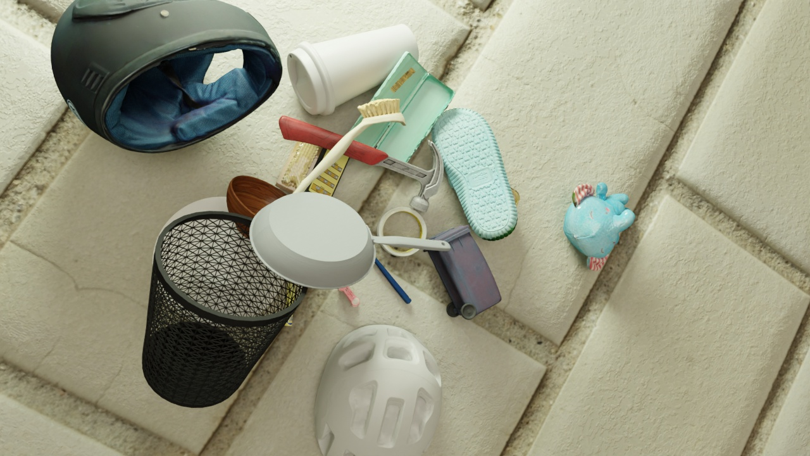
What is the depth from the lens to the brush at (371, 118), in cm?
99.3
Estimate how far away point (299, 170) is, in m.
1.036
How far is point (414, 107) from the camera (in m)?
1.052
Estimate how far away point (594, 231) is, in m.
1.111
